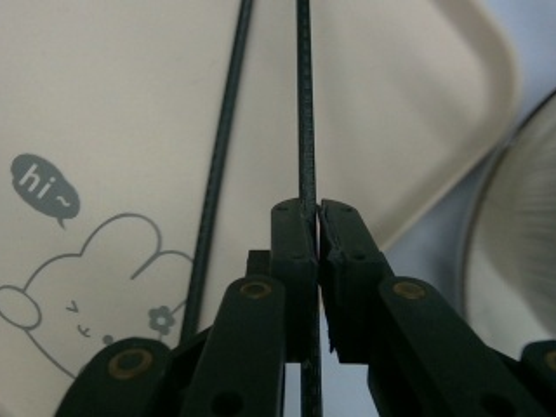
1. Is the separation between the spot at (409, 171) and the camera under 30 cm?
yes
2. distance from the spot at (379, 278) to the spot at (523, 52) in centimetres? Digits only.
15
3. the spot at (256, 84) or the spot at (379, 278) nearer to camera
spot at (379, 278)
